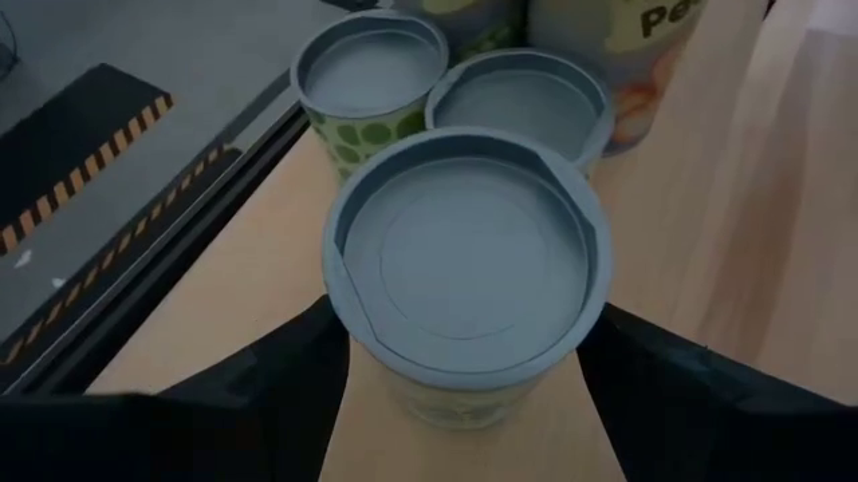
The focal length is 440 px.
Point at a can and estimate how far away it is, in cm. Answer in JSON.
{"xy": [465, 241], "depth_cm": 9.5}
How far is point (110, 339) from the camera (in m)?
0.191
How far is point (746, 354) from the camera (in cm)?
19.3
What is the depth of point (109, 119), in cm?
152.9
